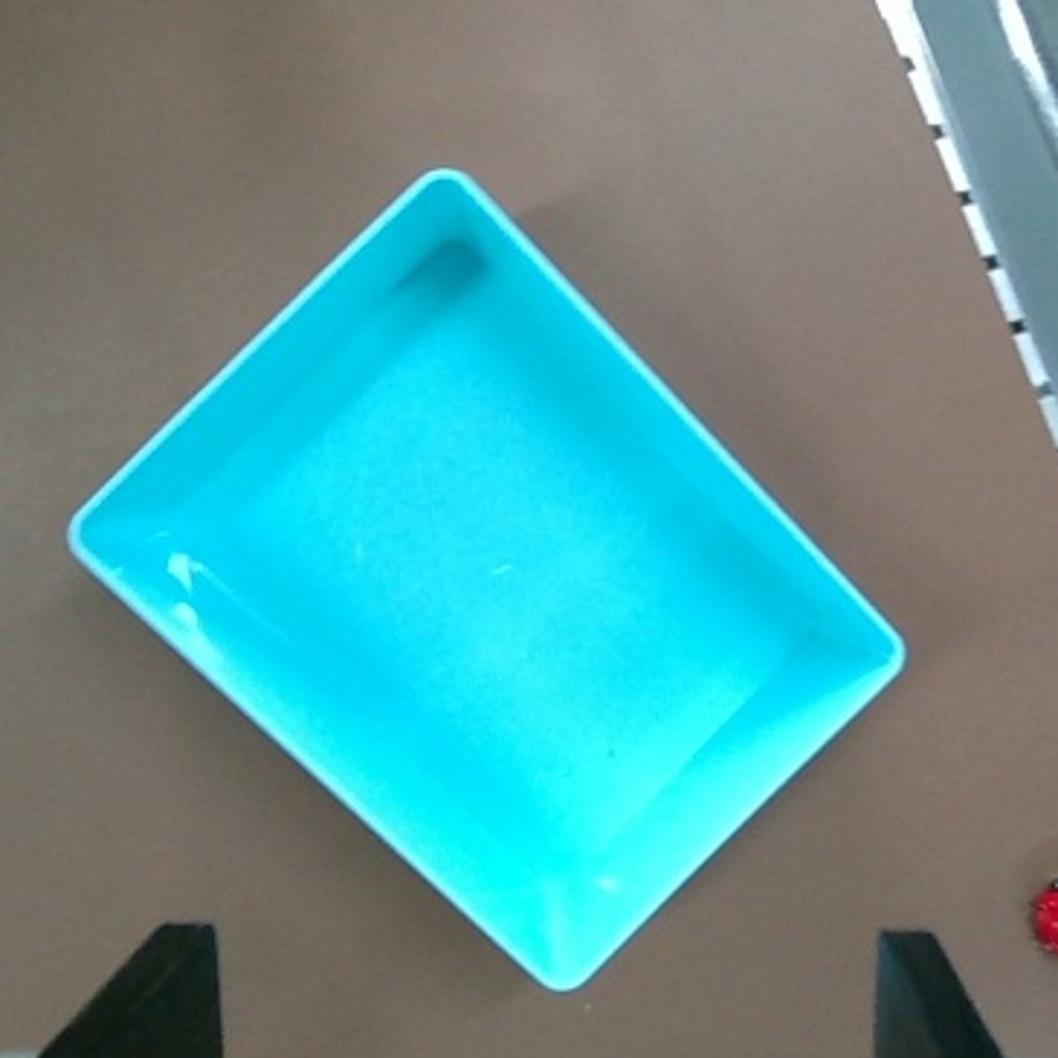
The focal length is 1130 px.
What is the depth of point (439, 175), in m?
0.50
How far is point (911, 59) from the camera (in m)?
0.62
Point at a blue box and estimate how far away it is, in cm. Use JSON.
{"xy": [456, 549], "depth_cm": 61.3}
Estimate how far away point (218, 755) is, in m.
0.61
